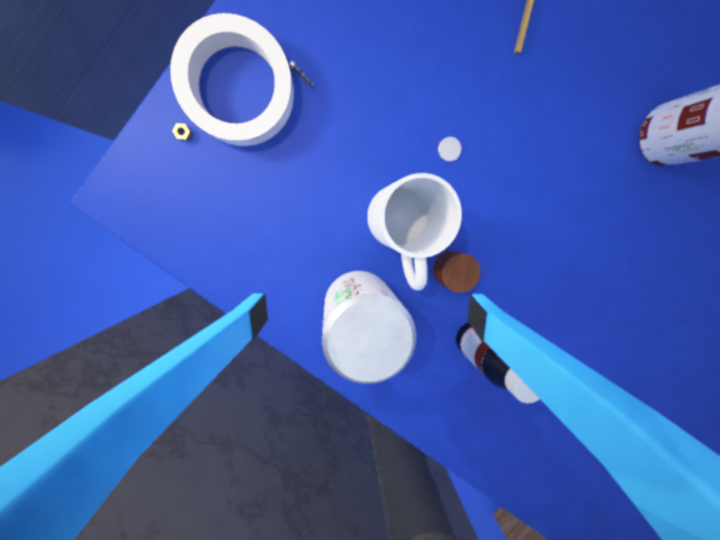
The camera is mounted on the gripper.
The photo places the mug at (415,221) at a depth of 13.0 inches.
Straight-line distance, the nut at (179,128) to the can at (366,329): 10.3 inches.
For the bolt at (300,73) versus the can at (366,329), the deeper object is the bolt.
A straight line from the mug at (415,221) to the bottle at (492,365) would be 6.3 inches long.
The nut at (179,128) sits 11.6 inches from the camera.
From the spot at (276,434) to the bolt at (300,73) it is 28.8 inches.
